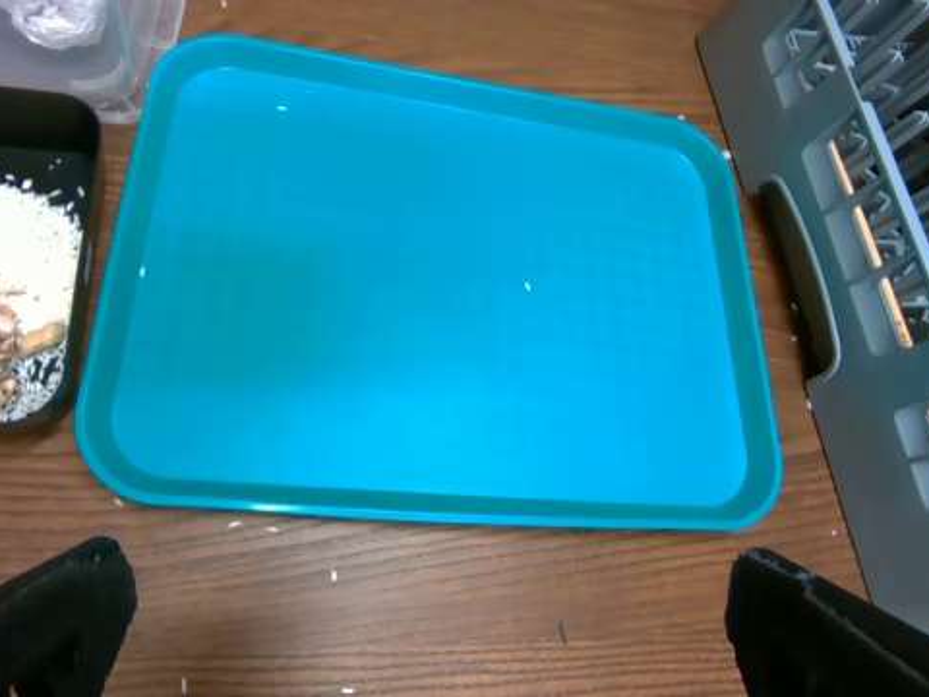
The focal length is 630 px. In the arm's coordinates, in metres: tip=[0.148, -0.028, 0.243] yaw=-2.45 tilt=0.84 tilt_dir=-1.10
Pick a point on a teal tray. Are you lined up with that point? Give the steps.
Teal tray: at (430, 291)
Going straight down, the gripper lands at: (314, 581)
Error right in the picture ≈ 0.060 m
Error up in the picture ≈ 0.171 m
Picture right, in the arm's axes = (cos(yaw), sin(yaw)) = (cos(-2.45), sin(-2.45)) = (-0.770, -0.638)
Picture up, in the arm's axes = (-sin(yaw), cos(yaw)) = (0.638, -0.770)
Move = error right · picture right + error up · picture up = 0.060 · (-0.770, -0.638) + 0.171 · (0.638, -0.770) = (0.063, -0.170) m
New position = tip + move = (0.148, -0.028) + (0.063, -0.170) = (0.211, -0.198) m
Length of the move = √(0.063² + (-0.170)²) = 0.181 m
Lined up (within 0.02 m)? 0.181 ≥ 0.02, so no
